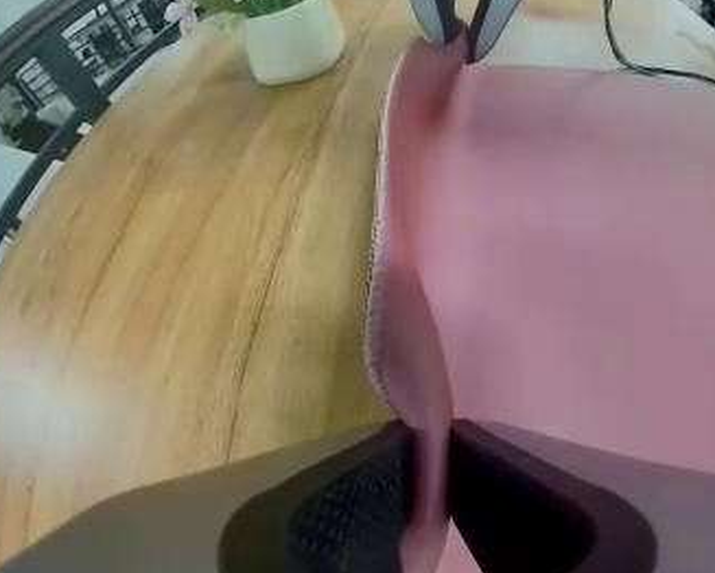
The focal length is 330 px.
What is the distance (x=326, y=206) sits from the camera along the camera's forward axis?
0.758ft

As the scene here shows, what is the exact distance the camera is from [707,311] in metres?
0.11

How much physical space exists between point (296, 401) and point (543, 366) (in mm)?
125

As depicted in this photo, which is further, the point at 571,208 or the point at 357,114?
the point at 357,114

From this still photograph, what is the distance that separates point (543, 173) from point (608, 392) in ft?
0.43

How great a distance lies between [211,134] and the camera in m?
0.33

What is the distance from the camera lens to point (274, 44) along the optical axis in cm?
29.9

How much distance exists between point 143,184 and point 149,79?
36.3 cm

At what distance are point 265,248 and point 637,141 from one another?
0.27 m

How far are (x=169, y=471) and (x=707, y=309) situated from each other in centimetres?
30.9

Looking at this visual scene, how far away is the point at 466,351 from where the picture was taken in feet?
0.46

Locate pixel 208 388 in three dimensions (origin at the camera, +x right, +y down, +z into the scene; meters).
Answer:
(-0.089, 0.060, 0.192)

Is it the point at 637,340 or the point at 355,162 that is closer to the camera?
the point at 637,340

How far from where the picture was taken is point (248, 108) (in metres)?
0.33

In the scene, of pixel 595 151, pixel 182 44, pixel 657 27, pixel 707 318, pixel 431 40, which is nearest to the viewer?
pixel 707 318

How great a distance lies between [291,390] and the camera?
17.8cm

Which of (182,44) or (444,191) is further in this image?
(182,44)

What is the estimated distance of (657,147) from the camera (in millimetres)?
156

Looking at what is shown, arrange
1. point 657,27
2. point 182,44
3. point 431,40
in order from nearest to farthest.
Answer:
1. point 431,40
2. point 657,27
3. point 182,44

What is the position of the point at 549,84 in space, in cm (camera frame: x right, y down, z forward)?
(15.0, -16.6, 20.9)

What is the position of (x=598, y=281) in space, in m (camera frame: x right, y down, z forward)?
(0.117, -0.001, 0.134)

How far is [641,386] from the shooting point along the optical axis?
4.47 inches

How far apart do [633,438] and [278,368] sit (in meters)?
0.18
